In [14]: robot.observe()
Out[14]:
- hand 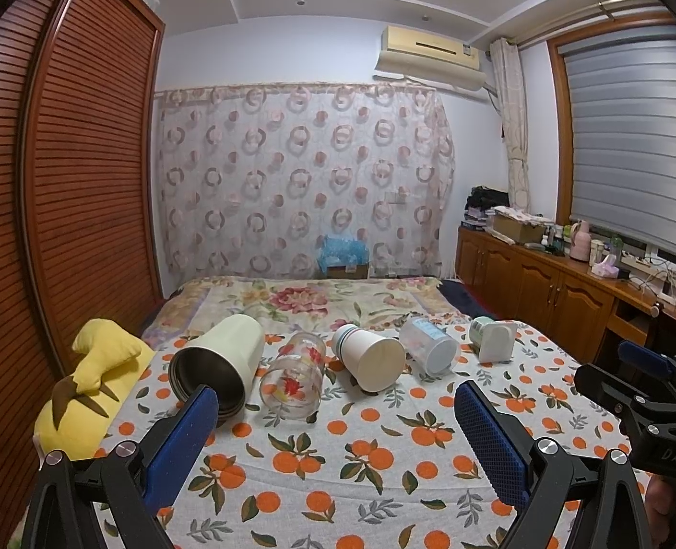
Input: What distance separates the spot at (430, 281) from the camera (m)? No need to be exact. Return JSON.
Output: {"result_m": 1.6}
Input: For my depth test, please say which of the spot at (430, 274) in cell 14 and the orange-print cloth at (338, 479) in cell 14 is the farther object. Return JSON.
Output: {"result": "spot at (430, 274) in cell 14"}
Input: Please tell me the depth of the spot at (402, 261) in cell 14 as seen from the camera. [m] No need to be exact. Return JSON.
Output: {"result_m": 2.3}
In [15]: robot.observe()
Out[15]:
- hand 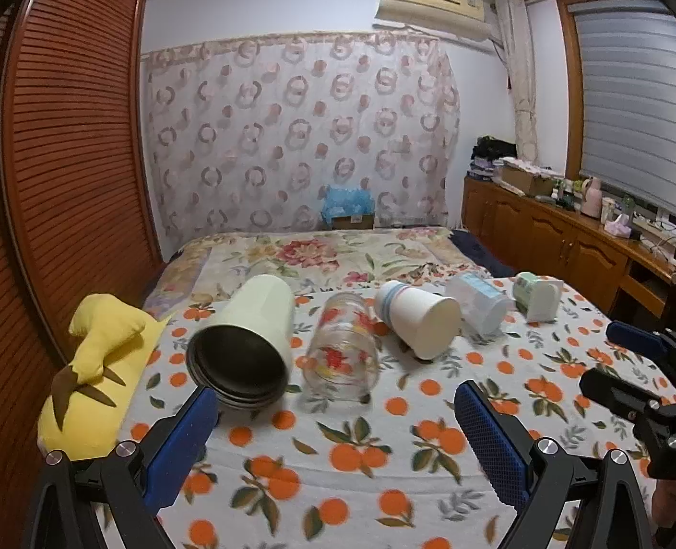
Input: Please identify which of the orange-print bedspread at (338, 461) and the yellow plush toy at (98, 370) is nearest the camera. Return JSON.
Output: {"result": "orange-print bedspread"}
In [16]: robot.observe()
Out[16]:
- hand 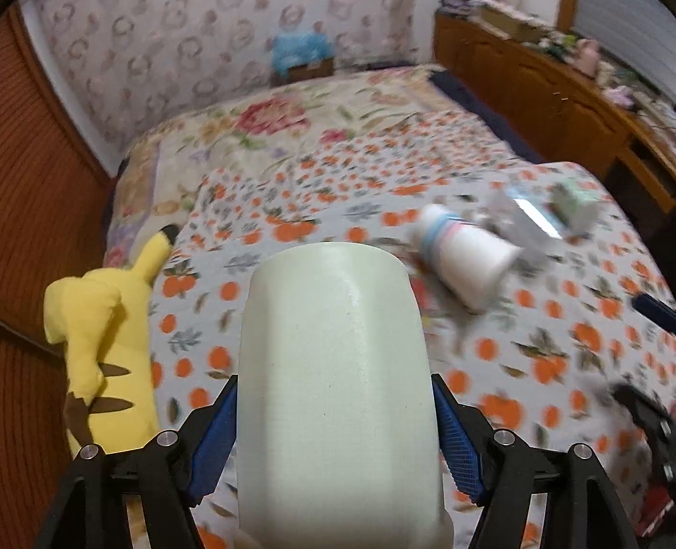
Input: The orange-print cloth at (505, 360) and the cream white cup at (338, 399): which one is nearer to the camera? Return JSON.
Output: {"result": "cream white cup"}
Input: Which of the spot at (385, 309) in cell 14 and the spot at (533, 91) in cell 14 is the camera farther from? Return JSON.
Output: {"result": "spot at (533, 91) in cell 14"}
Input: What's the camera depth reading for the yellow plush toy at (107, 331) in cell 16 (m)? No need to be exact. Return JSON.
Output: {"result_m": 0.4}
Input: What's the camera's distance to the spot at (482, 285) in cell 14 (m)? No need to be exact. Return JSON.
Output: {"result_m": 2.0}
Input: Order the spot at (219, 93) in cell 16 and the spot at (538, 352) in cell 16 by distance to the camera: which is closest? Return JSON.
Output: {"result": "spot at (538, 352) in cell 16"}
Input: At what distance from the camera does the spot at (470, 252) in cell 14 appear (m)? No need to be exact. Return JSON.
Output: {"result_m": 2.2}
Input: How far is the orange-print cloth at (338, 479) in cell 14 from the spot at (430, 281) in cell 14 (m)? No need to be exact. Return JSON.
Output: {"result_m": 1.5}
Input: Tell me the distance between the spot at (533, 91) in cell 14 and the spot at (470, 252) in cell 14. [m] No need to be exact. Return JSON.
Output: {"result_m": 1.5}
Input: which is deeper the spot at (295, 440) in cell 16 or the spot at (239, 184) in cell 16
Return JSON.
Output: {"result": "spot at (239, 184) in cell 16"}
